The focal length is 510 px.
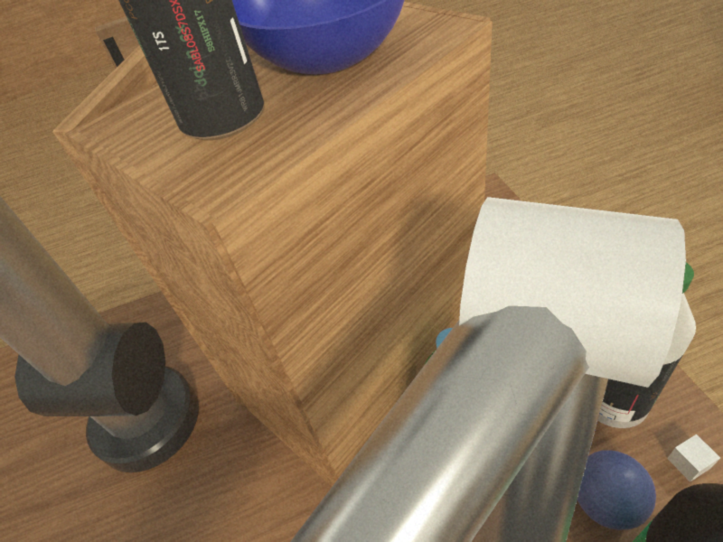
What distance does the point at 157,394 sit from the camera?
54.5 cm

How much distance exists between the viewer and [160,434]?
56.5 centimetres

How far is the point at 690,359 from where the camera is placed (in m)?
1.397

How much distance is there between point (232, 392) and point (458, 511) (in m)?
0.446

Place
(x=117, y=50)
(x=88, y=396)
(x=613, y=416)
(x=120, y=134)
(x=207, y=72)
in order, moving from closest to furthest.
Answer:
(x=207, y=72) < (x=120, y=134) < (x=88, y=396) < (x=613, y=416) < (x=117, y=50)

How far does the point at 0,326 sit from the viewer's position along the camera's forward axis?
41.2 centimetres

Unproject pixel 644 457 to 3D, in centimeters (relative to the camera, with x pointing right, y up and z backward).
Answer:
(28.3, -18.6, -50.9)

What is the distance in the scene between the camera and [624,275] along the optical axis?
0.632 ft

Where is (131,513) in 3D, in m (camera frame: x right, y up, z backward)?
(-0.246, -0.260, -0.546)

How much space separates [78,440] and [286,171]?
20.86 inches

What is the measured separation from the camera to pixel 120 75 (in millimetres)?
374

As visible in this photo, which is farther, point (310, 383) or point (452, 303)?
point (452, 303)

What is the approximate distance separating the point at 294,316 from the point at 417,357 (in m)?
0.215

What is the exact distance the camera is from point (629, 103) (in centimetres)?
222.1

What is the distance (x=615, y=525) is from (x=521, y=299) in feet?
1.147

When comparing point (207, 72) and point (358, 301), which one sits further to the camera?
point (358, 301)

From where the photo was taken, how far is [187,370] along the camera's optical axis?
0.660 meters
